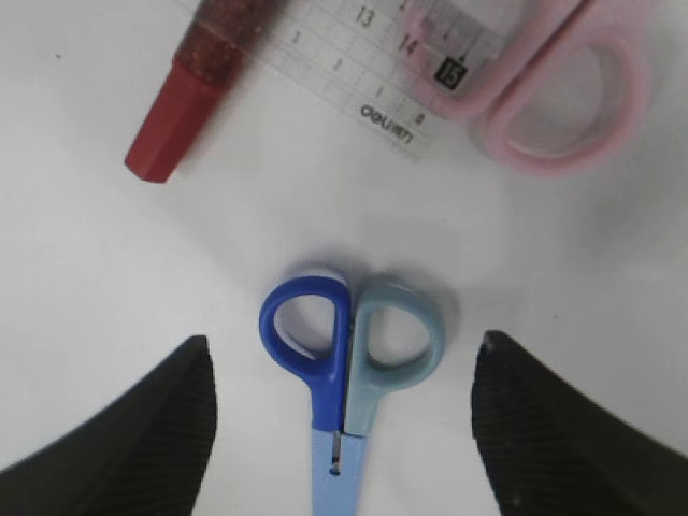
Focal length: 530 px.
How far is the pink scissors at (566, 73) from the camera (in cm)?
11.5
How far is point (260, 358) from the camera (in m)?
0.169
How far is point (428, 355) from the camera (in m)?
0.152
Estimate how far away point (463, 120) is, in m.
0.122
